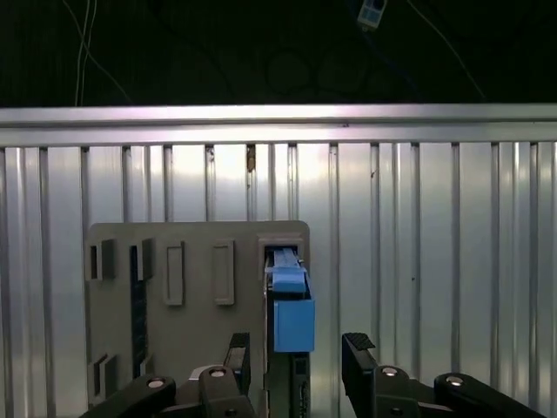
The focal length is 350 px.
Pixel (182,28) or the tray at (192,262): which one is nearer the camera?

The tray at (192,262).

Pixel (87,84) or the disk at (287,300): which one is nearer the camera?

The disk at (287,300).

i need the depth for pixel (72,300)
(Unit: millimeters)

333 mm.

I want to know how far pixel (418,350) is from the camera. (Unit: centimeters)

34.1 cm.

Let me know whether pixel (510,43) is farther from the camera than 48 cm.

Yes.

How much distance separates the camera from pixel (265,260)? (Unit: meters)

0.290 m.

